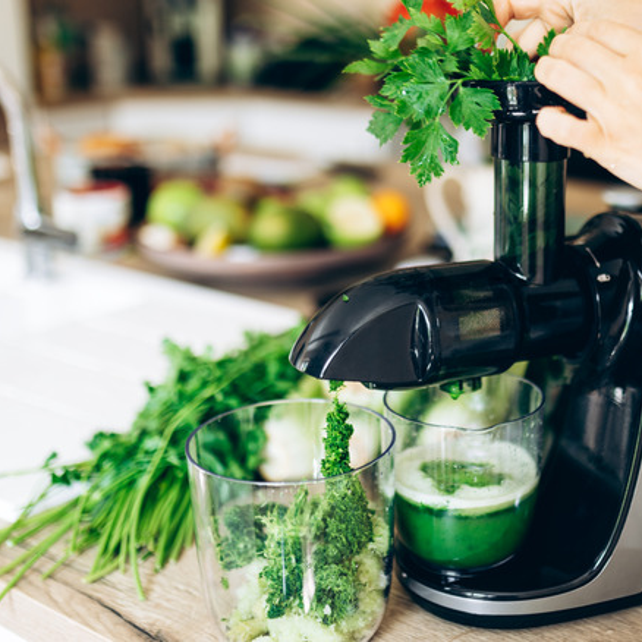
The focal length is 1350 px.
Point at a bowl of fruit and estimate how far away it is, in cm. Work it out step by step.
Position in the image: (271, 229)
Opposite edges: (137, 235), (406, 223)
Size in pixels = √((406 - 137)² + (235 - 223)²) = 269 px
Physical size ≈ 32.4 cm
Depth = focal length · physical size / size in pixels = 1350 · 32.4 / 269 = 162.6 cm
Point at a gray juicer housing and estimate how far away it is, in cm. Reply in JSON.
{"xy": [611, 411], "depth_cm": 88.9}
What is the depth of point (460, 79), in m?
0.816
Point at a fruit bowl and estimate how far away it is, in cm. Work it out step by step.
Position in the image: (268, 261)
Opposite edges: (148, 261), (395, 252)
Size in pixels = √((395 - 148)² + (261 - 252)²) = 247 px
Physical size ≈ 28.1 cm
Depth = focal length · physical size / size in pixels = 1350 · 28.1 / 247 = 153.6 cm
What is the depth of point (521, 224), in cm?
86.7
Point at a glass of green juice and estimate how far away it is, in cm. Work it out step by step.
Position in the image: (466, 471)
Opposite edges: (449, 570), (484, 377)
Size in pixels = √((484 - 449)² + (570 - 377)²) = 196 px
Physical size ≈ 12.7 cm
Depth = focal length · physical size / size in pixels = 1350 · 12.7 / 196 = 87.5 cm
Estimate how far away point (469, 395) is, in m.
0.923
